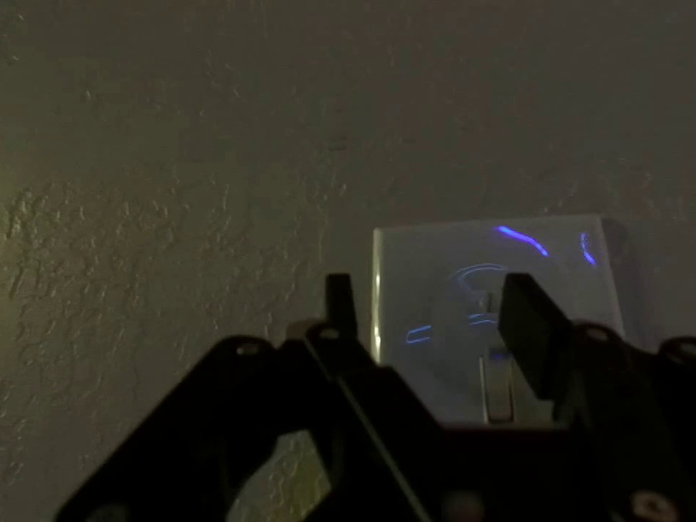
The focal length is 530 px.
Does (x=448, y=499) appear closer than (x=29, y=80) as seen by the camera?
Yes

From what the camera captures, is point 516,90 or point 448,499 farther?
point 516,90

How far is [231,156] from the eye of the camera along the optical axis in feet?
0.77

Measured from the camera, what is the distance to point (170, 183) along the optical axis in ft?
0.77

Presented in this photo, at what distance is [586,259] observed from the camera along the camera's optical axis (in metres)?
0.19

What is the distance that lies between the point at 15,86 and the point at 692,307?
1.100ft

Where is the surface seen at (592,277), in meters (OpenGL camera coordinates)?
(0.084, -0.006, -0.186)

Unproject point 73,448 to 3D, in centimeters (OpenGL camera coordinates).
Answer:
(-9.9, -6.8, -18.9)

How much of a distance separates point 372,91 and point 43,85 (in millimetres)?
183

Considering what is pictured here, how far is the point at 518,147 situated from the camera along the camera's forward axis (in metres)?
0.21

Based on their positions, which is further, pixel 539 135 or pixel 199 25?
pixel 199 25

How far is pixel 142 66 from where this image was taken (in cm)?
27.6

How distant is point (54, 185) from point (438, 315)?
0.19m

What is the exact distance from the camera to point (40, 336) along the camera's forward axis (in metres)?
0.21

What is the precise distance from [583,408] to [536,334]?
48mm

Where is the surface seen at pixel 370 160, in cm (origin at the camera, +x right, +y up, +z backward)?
(0.9, 4.2, -22.1)

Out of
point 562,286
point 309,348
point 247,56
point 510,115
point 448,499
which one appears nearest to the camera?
point 448,499

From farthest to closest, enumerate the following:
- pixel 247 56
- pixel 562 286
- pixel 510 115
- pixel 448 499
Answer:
1. pixel 247 56
2. pixel 510 115
3. pixel 562 286
4. pixel 448 499

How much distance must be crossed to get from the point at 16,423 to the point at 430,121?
202 millimetres

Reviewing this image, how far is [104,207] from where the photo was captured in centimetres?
23.6

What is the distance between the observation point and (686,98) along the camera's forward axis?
20.7 centimetres

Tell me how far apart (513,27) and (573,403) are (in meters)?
0.19

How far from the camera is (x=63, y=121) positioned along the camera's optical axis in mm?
268
